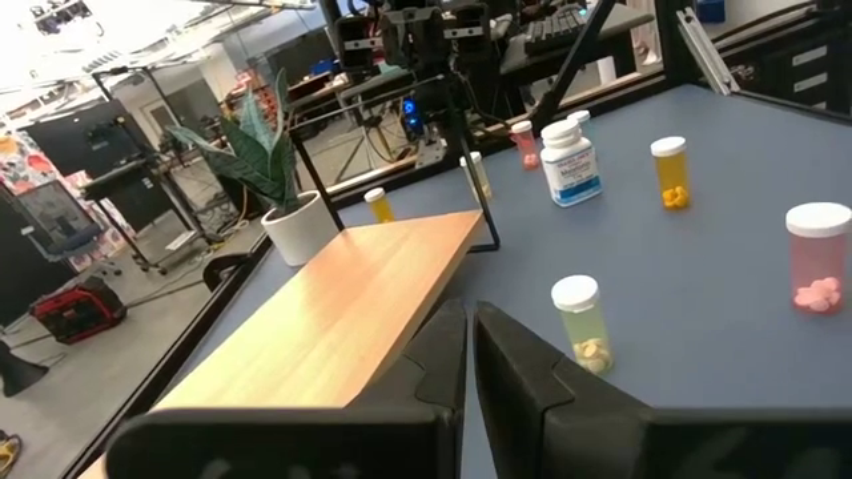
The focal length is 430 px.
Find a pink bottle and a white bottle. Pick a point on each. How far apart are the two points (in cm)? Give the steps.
Pink bottle: pixel (818, 220), depth: about 27.7 cm
White bottle: pixel (569, 161), depth: about 52.4 cm
Difference across the image: about 11.8 cm
Depth difference = 52.4 - 27.7 = 24.7 cm
Total distance = sqrt(difference across the image^2 + depth difference^2) = sqrt(11.8^2 + 24.7^2) = 27.4 cm
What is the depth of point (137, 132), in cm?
386.3
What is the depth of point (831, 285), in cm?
28.4
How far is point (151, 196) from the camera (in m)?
3.963
